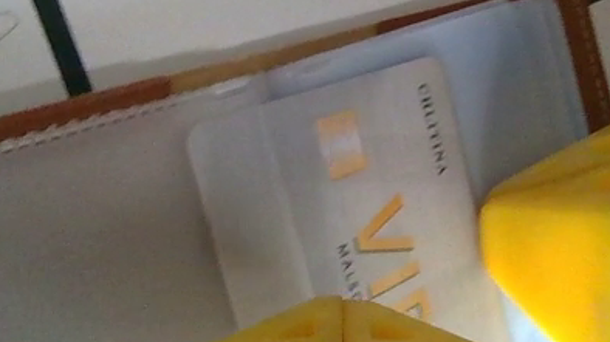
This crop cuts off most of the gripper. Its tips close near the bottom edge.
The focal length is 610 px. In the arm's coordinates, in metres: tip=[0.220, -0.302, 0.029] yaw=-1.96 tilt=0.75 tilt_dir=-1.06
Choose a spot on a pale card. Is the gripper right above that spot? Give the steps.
Pale card: pixel (361, 183)
Where the gripper would land: (294, 313)
Error right in the picture ≈ 0.014 m
Error up in the picture ≈ 0.022 m
Picture right, in the arm's axes = (cos(yaw), sin(yaw)) = (cos(-1.96), sin(-1.96)) = (-0.379, -0.925)
Picture up, in the arm's axes = (-sin(yaw), cos(yaw)) = (0.925, -0.379)
Move = error right × picture right + error up × picture up = 0.014 × (-0.379, -0.925) + 0.022 × (0.925, -0.379) = (0.015, -0.021) m
Goal = tip + move = (0.220, -0.302) + (0.015, -0.021) = (0.235, -0.323) m
Length of the move = √(0.015² + (-0.021)²) = 0.026 m
Lined up (within 0.02 m)? 0.026 ≥ 0.02, so no
